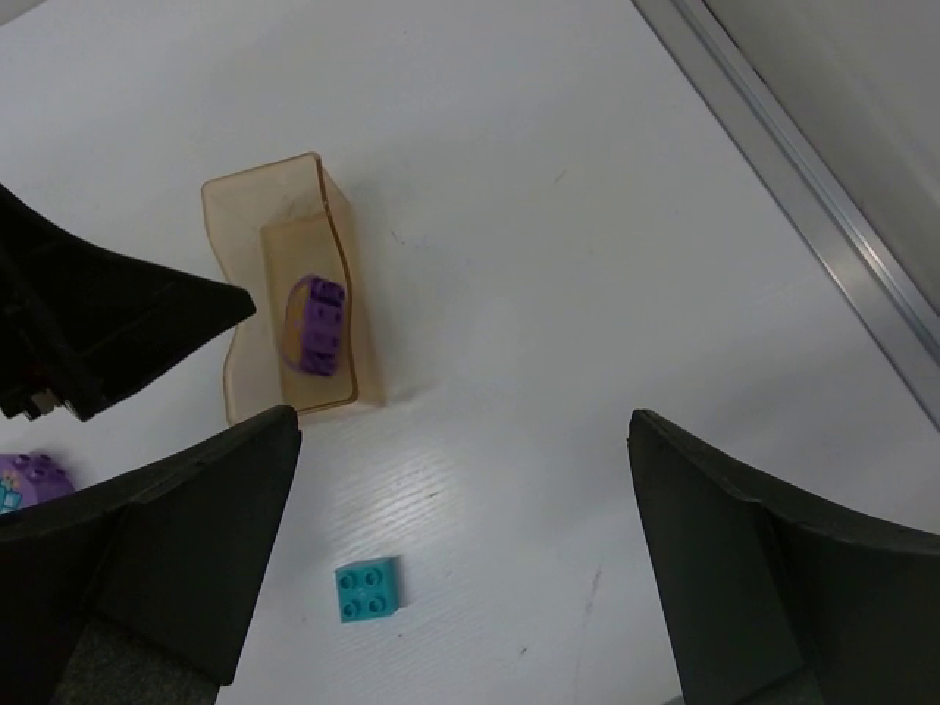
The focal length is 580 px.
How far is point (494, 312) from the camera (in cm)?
38.8
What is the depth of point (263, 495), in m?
0.127
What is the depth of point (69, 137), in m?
0.462
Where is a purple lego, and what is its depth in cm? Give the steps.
Position in the image: (320, 326)
Opposite edges: (313, 373), (320, 278)
Apparent size = sqrt((320 - 313)^2 + (373 - 278)^2) = 95 px
True size ≈ 6.1 cm
Distance from the camera = focal length * true size / apparent size = 580 * 6.1 / 95 = 37.2 cm
